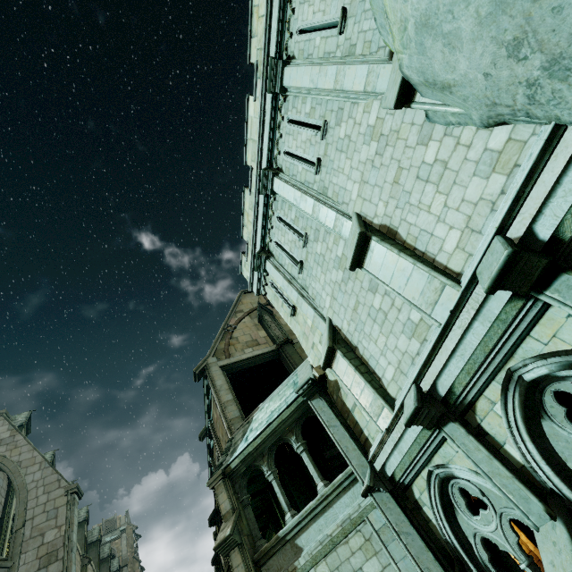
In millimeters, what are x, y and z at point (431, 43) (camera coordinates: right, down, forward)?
(1805, -3016, 3555)

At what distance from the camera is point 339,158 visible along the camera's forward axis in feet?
24.8

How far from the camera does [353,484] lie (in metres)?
8.03

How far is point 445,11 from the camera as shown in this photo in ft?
10.4

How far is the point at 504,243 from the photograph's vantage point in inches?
147

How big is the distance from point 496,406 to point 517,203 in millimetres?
3328

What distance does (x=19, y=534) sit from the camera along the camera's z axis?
12219 millimetres

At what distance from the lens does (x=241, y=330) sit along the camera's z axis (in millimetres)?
17719

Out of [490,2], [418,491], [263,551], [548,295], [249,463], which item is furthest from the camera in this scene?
[249,463]

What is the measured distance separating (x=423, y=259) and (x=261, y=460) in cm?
863

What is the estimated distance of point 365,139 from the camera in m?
6.55

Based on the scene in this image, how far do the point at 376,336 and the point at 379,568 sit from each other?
5.45 meters

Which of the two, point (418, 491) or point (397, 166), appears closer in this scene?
point (397, 166)

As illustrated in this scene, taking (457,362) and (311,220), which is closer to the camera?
(457,362)

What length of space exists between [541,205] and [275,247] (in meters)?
8.93

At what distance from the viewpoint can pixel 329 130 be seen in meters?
7.77

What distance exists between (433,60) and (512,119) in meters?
1.28

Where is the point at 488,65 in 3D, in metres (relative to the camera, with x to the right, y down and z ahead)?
(2.33, -2.53, 3.29)

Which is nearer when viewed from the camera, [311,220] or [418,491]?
[418,491]

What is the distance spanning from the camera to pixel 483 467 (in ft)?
16.2

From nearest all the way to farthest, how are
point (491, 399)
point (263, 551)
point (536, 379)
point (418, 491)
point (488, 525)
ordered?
point (536, 379) < point (491, 399) < point (488, 525) < point (418, 491) < point (263, 551)

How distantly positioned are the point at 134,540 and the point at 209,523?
176 ft

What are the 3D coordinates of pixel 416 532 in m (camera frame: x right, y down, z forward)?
(2.92, 5.49, 6.37)
